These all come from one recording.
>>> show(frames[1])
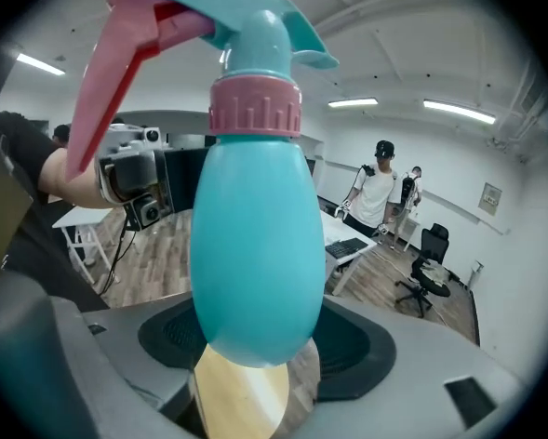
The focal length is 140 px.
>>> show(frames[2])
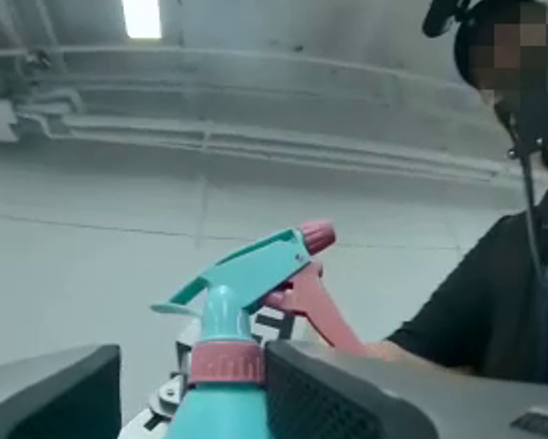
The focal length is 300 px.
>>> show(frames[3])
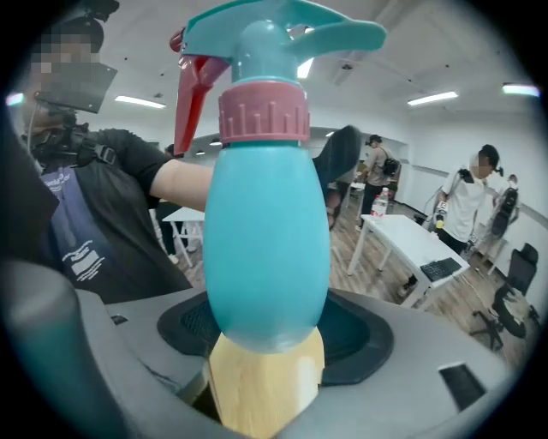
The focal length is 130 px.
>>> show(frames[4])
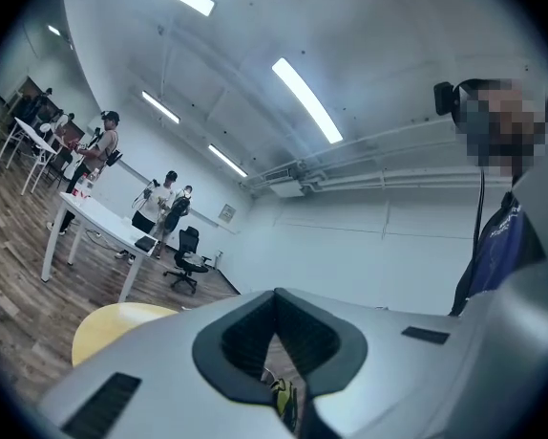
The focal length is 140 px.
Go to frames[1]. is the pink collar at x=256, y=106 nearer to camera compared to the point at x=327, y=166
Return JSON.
{"answer": true}
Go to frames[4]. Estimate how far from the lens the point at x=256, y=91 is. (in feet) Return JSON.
{"answer_ft": 7.1}
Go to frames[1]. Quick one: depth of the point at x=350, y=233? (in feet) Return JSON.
{"answer_ft": 4.1}
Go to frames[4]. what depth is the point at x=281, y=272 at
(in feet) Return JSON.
{"answer_ft": 10.5}
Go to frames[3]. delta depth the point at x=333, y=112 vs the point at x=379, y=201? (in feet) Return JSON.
{"answer_ft": 6.5}
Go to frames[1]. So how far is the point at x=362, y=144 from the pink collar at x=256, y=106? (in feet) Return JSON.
{"answer_ft": 18.3}
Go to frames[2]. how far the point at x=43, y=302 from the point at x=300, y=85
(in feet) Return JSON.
{"answer_ft": 10.8}
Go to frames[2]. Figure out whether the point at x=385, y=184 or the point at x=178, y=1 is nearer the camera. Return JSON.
{"answer": "point at x=178, y=1"}
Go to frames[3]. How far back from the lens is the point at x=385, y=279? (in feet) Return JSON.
{"answer_ft": 4.3}
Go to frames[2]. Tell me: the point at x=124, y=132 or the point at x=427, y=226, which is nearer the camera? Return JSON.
{"answer": "point at x=124, y=132"}
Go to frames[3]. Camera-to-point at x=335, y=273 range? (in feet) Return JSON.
{"answer_ft": 5.1}
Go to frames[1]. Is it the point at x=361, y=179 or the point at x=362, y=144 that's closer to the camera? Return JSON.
{"answer": "point at x=361, y=179"}
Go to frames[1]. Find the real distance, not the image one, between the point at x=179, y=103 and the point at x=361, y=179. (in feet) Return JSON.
{"answer_ft": 13.8}
